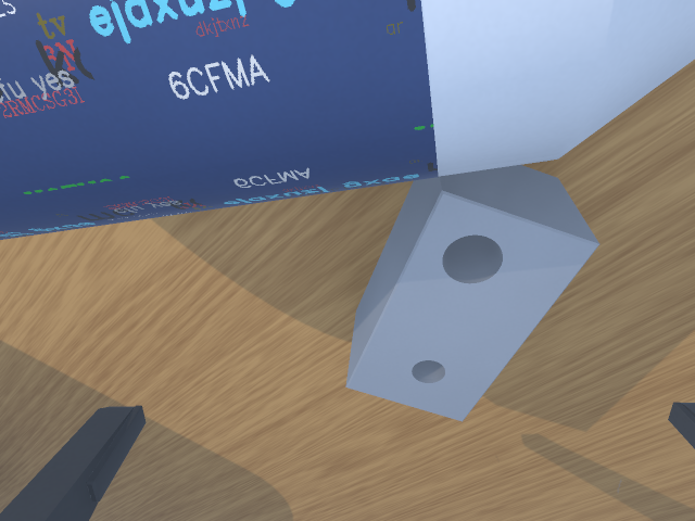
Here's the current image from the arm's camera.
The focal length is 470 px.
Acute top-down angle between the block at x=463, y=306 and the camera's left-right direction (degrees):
72
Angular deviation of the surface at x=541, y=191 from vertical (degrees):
0
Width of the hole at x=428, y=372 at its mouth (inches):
0.4
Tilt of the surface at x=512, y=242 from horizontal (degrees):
0
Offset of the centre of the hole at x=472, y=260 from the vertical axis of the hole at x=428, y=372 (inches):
1.5
